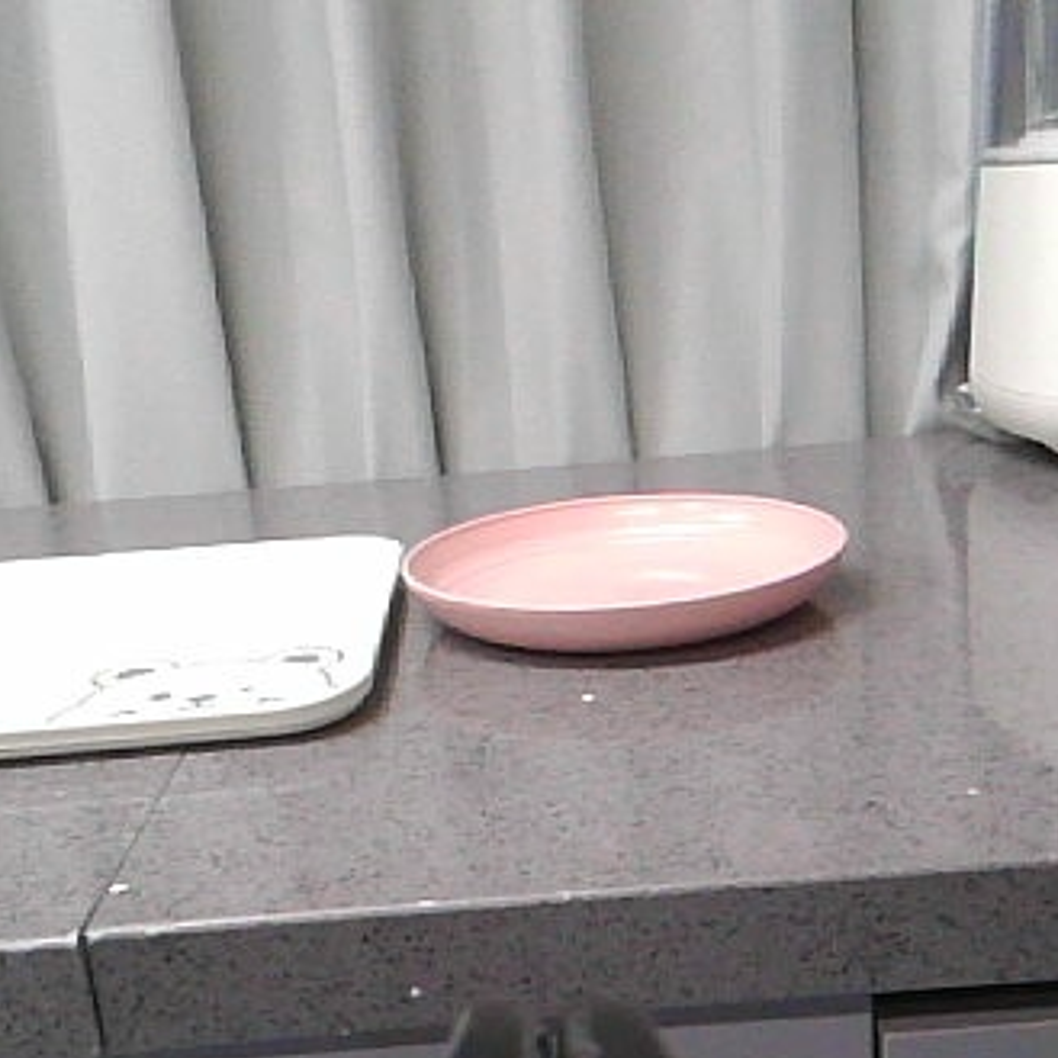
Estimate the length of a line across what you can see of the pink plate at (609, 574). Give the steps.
True size ≈ 18.9 cm
Edge pixels: (411, 587), (841, 560)
Apparent size = √((841 - 411)² + (587 - 560)²) = 431 px
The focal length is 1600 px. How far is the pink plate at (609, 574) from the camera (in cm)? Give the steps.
Depth = focal length · true size / apparent size = 1600 · 18.9 / 431 = 70.2 cm
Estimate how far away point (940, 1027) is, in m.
0.486
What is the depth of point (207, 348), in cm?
102.7
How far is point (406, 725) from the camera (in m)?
0.598
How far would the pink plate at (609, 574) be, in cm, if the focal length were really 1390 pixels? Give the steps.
Depth = focal length · true size / apparent size = 1390 · 18.9 / 431 = 61.0 cm
